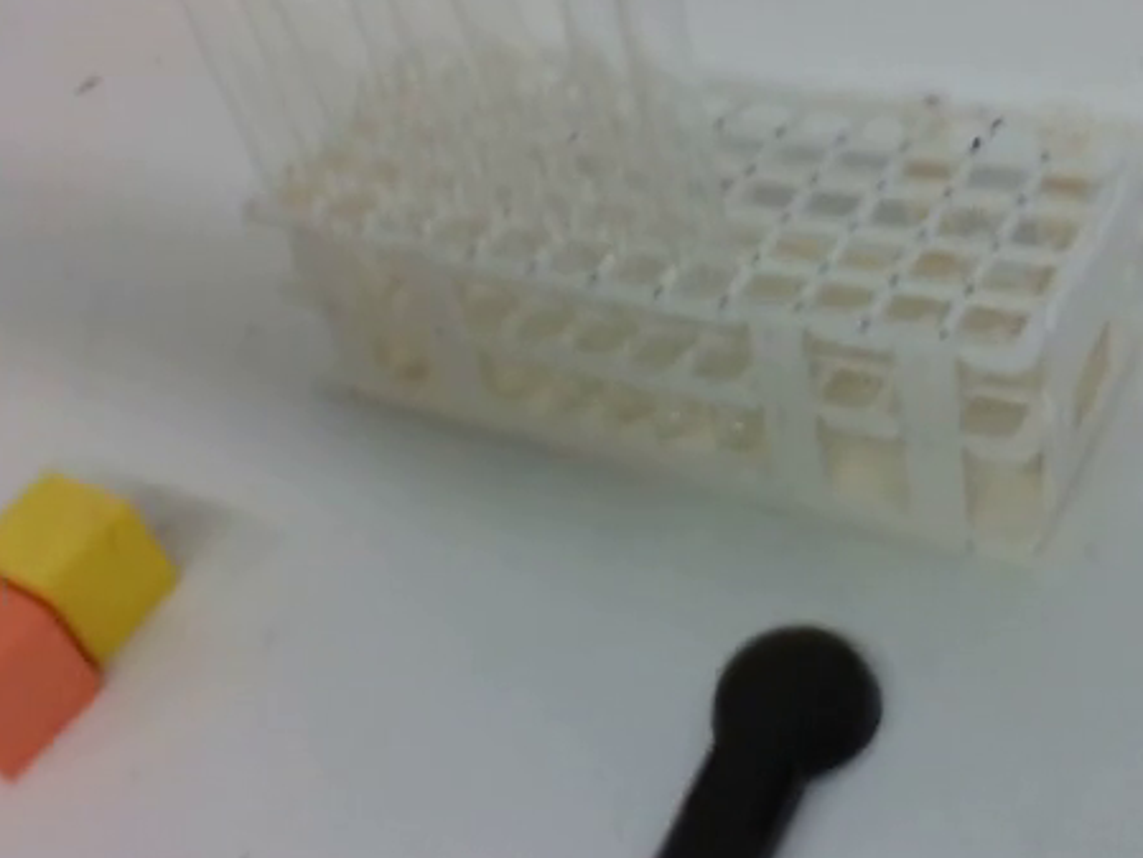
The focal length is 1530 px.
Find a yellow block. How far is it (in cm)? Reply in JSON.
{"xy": [67, 543], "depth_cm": 41.8}
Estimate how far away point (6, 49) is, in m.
0.679
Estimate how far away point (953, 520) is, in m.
0.401
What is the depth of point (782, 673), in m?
0.375
